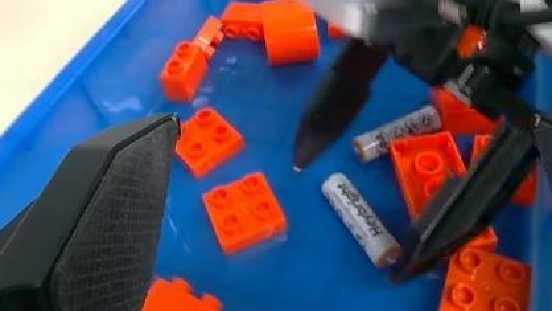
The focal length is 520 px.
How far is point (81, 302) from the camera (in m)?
0.062
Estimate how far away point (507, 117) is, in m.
0.175
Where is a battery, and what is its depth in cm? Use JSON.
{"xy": [378, 242], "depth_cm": 21.3}
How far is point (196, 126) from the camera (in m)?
0.273
